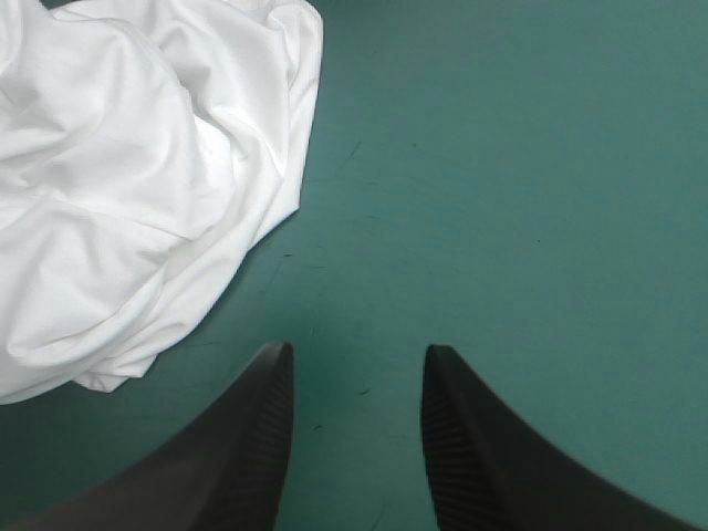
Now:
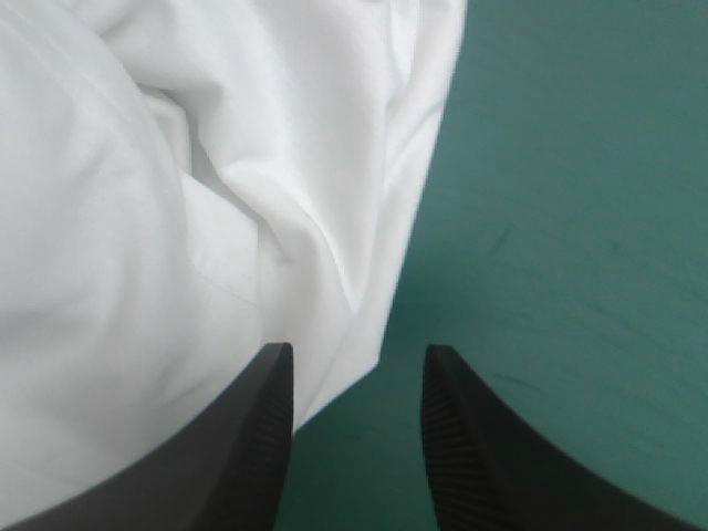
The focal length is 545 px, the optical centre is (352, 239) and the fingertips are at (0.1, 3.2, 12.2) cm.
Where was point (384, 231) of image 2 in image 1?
[294, 139]
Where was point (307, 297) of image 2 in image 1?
[257, 169]
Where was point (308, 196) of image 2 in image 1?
[253, 122]
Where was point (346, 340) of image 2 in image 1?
[280, 189]
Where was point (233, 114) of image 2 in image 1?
[215, 80]
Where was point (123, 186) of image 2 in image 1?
[172, 100]
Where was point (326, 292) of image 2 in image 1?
[267, 166]
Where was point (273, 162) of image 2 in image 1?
[235, 106]
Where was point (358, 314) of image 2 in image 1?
[285, 177]
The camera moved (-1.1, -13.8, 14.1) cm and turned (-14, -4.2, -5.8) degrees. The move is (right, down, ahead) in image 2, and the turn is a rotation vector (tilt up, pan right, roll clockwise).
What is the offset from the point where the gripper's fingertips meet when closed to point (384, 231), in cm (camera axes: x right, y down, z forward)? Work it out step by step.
Match in image 1: (294, 139)
Lens distortion: small
With the camera's turn undone = (294, 139) rotated by (14, 4.2, 5.8) degrees = (350, -11)
Disparity in y = -11 − 231 = -242 px
Pixels from centre = -11 − 239 = -250 px
Depth = (focal length × move down − pixels from centre × move ahead) / disparity = (545 × (-13.8) − (-250) × 14.1) / (-242) = (-7521 − (-3525)) / (-242) = -3996 / (-242) = 16.5 cm
Right of the camera = (x − centre x) × depth / focal length = (384 − 352) × 16.5 / 545 = 1.0 cm
Down from the camera = (y − centre y) × depth / focal length = (231 − 239) × 16.5 / 545 = -0.2 cm
Offset = (right, down, depth) − fingertips = (1.0, -0.2, 16.5) − (0.1, 3.2, 12.2) = (0.9, -3.4, 4.3) cm
Between the fingers? no
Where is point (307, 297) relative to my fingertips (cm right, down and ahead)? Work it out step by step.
Match in image 1: (257, 169)
Lens distortion: small
With the camera's turn undone = (257, 169) rotated by (14, 4.2, 5.8) degrees = (308, 20)
Disparity in y = 20 − 297 = -277 px
Pixels from centre = 20 − 239 = -219 px
Depth = (focal length × move down − pixels from centre × move ahead) / disparity = (545 × (-13.8) − (-219) × 14.1) / (-277) = (-7521 − (-3087.9)) / (-277) = -4433.1 / (-277) = 16.0 cm
Right of the camera = (x − centre x) × depth / focal length = (307 − 352) × 16.0 / 545 = -1.3 cm
Down from the camera = (y − centre y) × depth / focal length = (297 − 239) × 16.0 / 545 = 1.7 cm
Offset = (right, down, depth) − fingertips = (-1.3, 1.7, 16.0) − (0.1, 3.2, 12.2) = (-1.4, -1.5, 3.8) cm
Between the fingers? no
